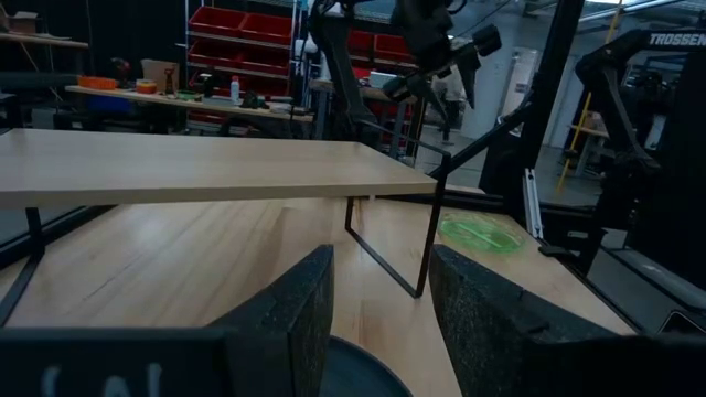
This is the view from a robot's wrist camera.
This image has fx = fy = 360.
Of the spot at pixel (351,215) and the dark plate at (364,373), the one farther from the camera is the spot at pixel (351,215).
Out of the spot at pixel (520,133) and the spot at pixel (437,270), the one further from the camera is the spot at pixel (520,133).
The distance between the lens and the spot at pixel (351,272) is 0.469 metres.
Measured from the camera, the closer of the spot at pixel (277,50) and the spot at pixel (154,218) is the spot at pixel (154,218).
The depth at the spot at pixel (139,66) is 3.589 metres.
